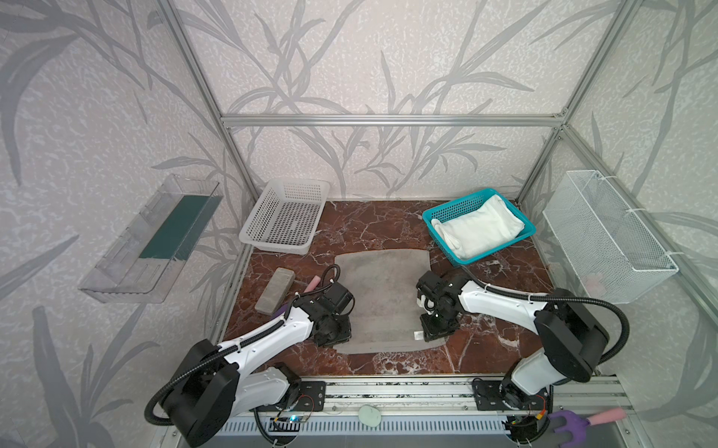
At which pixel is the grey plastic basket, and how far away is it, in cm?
(288, 211), 120.4 cm
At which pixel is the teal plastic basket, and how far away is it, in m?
(461, 205), 1.129 m
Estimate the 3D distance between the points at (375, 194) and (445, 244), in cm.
44.5
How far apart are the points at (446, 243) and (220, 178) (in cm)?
85.8
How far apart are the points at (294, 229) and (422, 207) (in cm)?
55.8
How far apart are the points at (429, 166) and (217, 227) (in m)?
0.854
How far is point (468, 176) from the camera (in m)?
1.205
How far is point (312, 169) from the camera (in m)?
1.170
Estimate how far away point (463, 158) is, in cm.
113.1
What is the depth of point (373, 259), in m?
1.031
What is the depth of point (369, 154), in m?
1.113
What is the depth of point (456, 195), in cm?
128.9
